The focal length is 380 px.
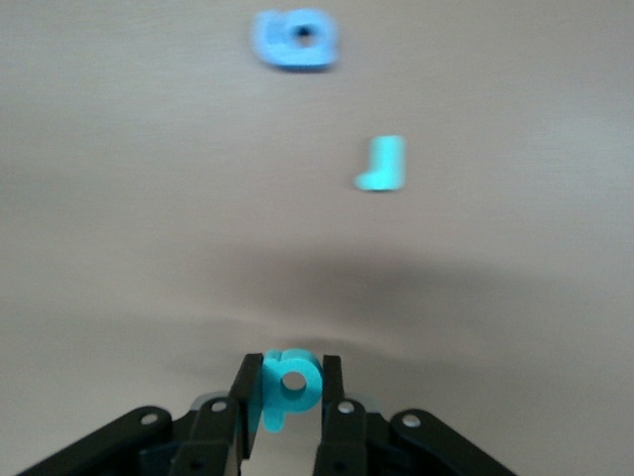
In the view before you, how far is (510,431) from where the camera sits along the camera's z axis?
0.220 metres

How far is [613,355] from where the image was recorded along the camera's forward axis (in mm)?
215

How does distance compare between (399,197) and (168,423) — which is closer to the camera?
(168,423)

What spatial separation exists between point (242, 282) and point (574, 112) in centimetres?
18.7

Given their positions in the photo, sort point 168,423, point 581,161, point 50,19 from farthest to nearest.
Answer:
point 581,161 → point 50,19 → point 168,423

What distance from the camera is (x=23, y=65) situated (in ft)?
0.567

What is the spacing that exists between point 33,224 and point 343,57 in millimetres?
171

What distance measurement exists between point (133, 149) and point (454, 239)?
165mm

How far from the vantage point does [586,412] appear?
220 millimetres

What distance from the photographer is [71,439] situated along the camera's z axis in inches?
8.16

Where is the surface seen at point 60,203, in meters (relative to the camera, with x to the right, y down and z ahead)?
(-0.126, -0.017, 0.185)

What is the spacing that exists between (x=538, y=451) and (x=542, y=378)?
4.7 centimetres

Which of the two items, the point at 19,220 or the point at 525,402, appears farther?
the point at 525,402

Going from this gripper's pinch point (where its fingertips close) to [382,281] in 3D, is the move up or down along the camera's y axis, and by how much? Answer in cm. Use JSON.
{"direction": "up", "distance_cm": 3.8}

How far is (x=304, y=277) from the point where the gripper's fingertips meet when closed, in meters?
0.053

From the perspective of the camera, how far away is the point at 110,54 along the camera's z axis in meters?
0.174

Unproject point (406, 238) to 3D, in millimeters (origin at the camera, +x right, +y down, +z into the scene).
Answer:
(45, -1, 197)

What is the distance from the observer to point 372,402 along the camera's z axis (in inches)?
8.12

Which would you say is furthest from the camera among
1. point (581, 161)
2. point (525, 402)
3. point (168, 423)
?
point (525, 402)

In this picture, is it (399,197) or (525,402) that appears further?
(525,402)

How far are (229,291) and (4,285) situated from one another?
4.41 inches

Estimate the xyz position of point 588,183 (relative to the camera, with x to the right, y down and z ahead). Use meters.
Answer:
(0.140, -0.029, 0.197)

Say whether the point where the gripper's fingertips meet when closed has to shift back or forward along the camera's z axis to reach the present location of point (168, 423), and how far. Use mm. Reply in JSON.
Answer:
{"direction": "back", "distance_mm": 53}

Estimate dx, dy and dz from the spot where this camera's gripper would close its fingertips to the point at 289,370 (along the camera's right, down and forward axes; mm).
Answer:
(-1, -9, -16)

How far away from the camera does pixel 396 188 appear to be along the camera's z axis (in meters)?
0.192

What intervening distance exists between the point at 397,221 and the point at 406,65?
0.075 meters

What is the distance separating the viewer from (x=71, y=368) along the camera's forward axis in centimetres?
20.0
